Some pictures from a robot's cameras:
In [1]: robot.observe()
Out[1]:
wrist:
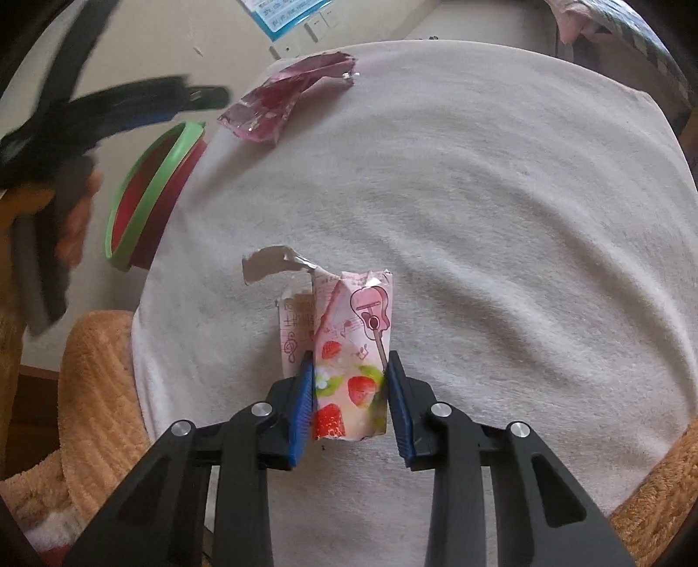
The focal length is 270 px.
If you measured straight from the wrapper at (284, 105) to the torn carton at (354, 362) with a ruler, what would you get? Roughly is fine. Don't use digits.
twenty-four centimetres

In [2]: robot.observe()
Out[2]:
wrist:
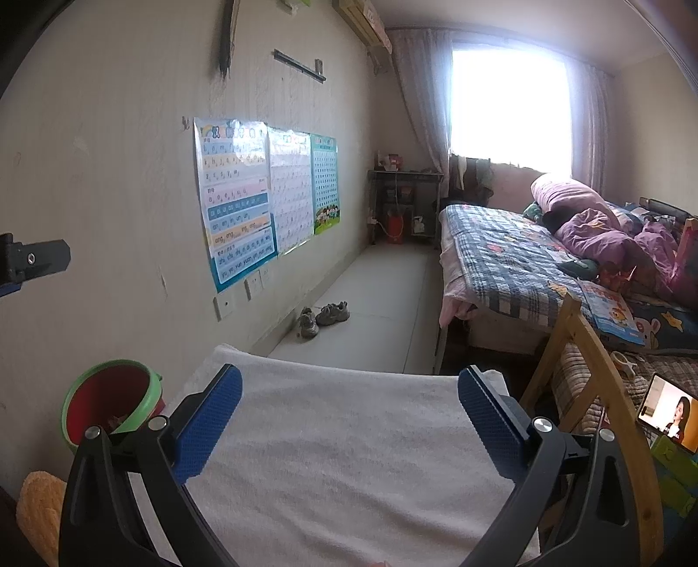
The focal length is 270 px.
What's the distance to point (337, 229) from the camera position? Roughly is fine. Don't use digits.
one hundred eighty centimetres

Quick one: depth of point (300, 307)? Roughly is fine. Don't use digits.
one hundred forty-one centimetres

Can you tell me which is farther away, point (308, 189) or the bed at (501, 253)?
point (308, 189)

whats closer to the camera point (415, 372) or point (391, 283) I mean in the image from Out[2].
point (415, 372)

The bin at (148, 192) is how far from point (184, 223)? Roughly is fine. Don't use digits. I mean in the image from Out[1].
six centimetres

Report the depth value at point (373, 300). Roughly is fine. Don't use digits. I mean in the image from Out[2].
one hundred fifty-nine centimetres

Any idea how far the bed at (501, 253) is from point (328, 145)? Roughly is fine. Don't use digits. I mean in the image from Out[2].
one hundred twenty centimetres

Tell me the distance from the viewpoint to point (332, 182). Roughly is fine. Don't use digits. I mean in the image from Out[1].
eighteen centimetres

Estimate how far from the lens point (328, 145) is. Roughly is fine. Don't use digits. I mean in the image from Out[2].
one hundred forty-seven centimetres

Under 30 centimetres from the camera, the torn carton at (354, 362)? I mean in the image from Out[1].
yes

